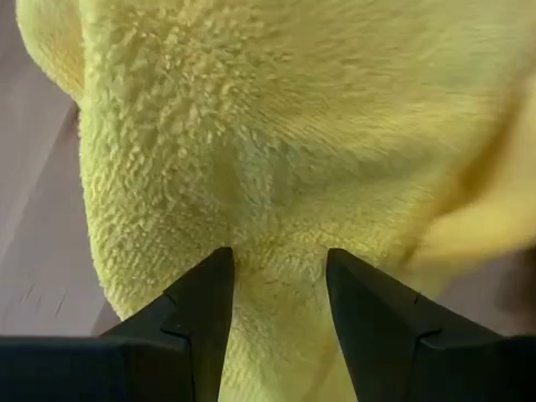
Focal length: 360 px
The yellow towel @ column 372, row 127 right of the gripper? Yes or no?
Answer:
yes
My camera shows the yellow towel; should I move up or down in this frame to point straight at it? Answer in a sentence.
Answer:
The gripper, to aim squarely at the yellow towel, must move in the image up.
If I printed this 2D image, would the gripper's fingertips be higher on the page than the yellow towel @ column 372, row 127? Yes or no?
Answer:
No.
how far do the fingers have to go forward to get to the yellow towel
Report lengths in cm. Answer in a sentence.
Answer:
The approach-axis offset between the TCP and the yellow towel is 1.2 centimeters.
